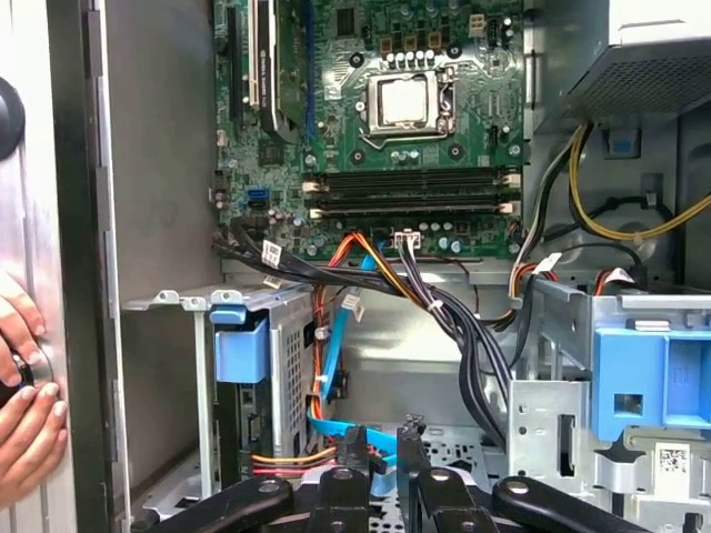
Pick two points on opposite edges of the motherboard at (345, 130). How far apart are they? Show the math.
Real size ≈ 24.0 cm
Endpoints: (217, 130), (522, 130)
Size in the image = 522 - 217 = 305 px
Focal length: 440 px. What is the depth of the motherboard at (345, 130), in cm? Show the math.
Depth = focal length · real size / size in the image = 440 · 24.0 / 305 = 34.6 cm
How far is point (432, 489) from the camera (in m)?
0.104
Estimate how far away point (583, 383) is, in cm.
18.9
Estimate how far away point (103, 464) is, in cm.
22.2
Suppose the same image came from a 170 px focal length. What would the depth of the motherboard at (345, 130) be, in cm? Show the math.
Depth = focal length · real size / size in the image = 170 · 24.0 / 305 = 13.4 cm
